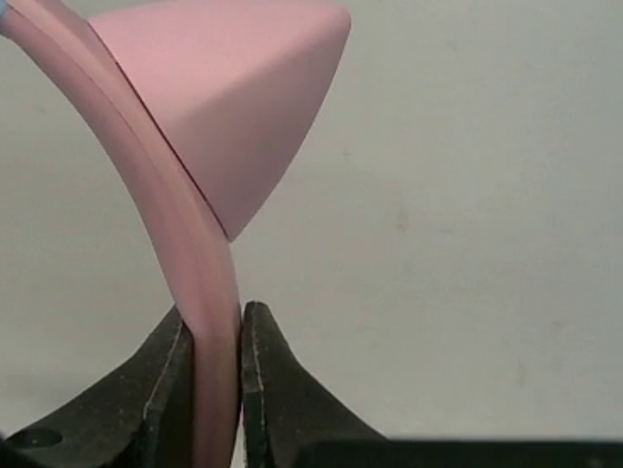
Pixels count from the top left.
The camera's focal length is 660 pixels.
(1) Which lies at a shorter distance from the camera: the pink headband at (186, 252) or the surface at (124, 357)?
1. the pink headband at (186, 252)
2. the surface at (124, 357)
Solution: 1
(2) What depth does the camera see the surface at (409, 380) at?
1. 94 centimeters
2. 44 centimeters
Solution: 2
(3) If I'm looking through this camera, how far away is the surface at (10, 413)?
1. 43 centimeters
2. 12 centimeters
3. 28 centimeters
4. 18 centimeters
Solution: 1
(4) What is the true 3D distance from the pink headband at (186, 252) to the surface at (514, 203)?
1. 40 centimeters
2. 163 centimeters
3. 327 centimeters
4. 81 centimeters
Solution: 1
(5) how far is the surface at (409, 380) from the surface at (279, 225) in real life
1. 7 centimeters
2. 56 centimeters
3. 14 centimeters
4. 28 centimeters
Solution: 3
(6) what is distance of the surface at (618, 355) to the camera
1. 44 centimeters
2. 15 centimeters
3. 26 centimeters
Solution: 1
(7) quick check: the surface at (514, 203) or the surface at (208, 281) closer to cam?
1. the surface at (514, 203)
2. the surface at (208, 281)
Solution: 2
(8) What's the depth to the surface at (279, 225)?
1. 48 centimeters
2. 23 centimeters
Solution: 1
